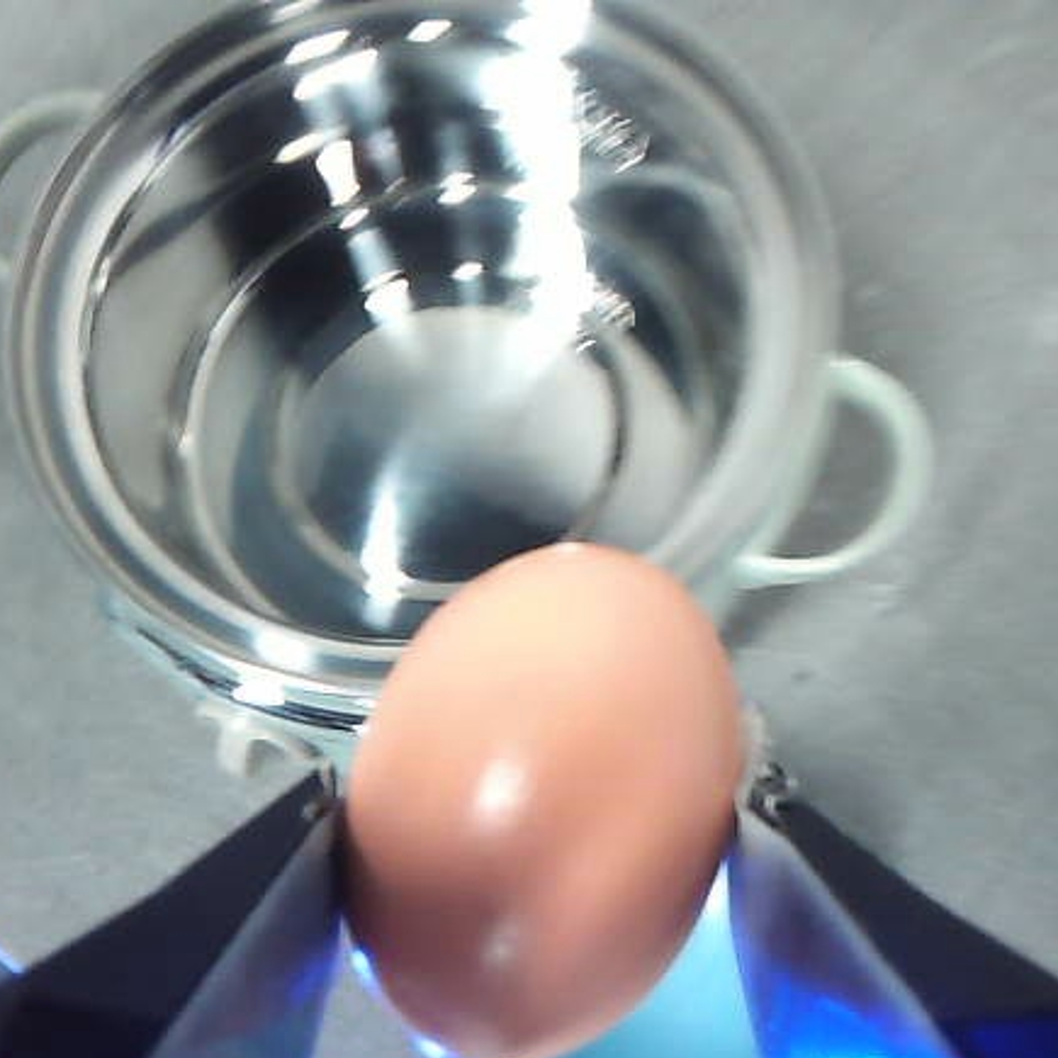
the brown egg near <548, 767>, width
1. 8.7 cm 2. 4.2 cm 3. 38.0 cm 4. 18.2 cm
2
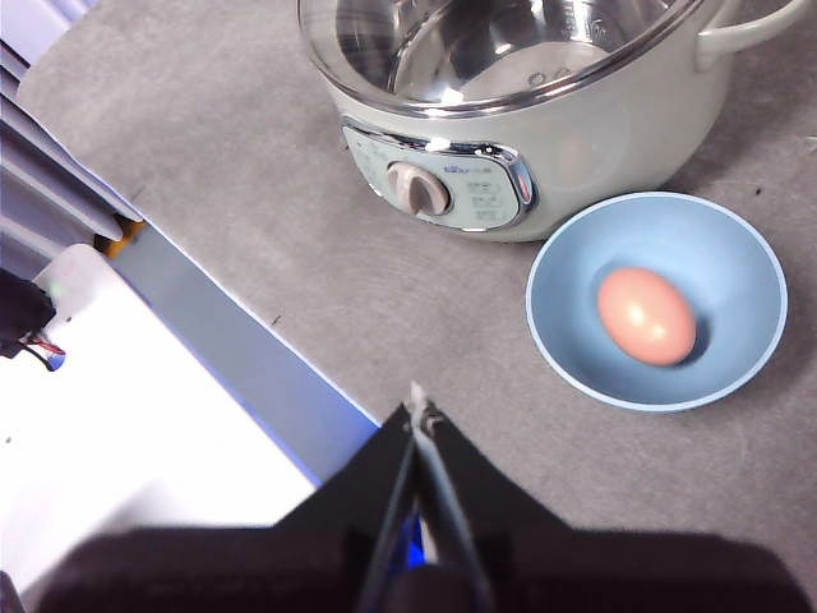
the egg near <645, 313>, width
1. 2.6 cm 2. 1.7 cm 3. 5.9 cm 4. 3.9 cm
3
